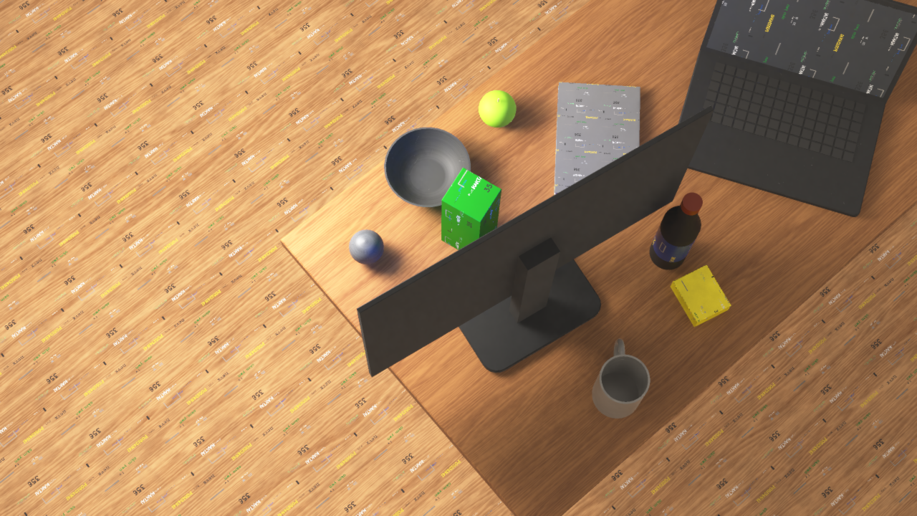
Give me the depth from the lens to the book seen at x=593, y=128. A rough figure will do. 2.3 m
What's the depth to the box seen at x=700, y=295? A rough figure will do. 2.2 m
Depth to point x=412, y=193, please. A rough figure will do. 2.2 m
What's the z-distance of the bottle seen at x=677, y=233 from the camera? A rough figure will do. 2.1 m
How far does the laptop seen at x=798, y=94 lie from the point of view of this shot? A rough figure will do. 2.3 m
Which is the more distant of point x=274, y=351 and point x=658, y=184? Point x=274, y=351
